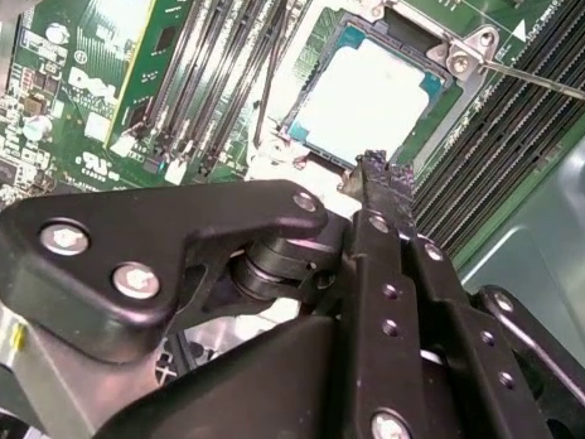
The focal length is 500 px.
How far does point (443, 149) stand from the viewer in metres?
0.217

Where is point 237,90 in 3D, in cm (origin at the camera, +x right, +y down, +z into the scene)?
(-2.2, -5.4, 21.0)

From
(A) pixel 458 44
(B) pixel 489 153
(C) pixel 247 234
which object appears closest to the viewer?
(C) pixel 247 234

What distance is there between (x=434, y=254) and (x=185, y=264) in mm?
65

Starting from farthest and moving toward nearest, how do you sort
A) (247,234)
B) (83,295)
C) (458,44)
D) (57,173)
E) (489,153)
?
(57,173), (489,153), (458,44), (247,234), (83,295)

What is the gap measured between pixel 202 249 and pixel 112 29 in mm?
149

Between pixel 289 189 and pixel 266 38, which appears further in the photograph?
pixel 266 38

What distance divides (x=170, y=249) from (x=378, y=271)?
0.040 m

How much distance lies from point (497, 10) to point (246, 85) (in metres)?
0.102

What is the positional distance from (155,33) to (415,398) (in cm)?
15.5

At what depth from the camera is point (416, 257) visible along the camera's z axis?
4.68 inches

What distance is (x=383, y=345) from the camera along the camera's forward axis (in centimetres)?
7.7

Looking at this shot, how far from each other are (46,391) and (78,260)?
0.018 m

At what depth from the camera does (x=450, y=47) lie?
0.190m

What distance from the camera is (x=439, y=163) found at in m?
0.220

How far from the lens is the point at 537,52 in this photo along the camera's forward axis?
19.0 centimetres

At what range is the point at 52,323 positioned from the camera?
71mm

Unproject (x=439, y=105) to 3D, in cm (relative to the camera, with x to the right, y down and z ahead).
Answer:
(6.2, -4.8, 20.6)

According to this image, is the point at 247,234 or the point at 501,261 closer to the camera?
the point at 247,234

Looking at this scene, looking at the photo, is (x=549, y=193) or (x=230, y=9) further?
(x=549, y=193)

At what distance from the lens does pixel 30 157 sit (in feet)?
0.794

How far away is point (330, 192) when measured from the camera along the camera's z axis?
9.04 inches

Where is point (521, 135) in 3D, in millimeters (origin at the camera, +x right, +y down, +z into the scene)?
(99, -36, 209)
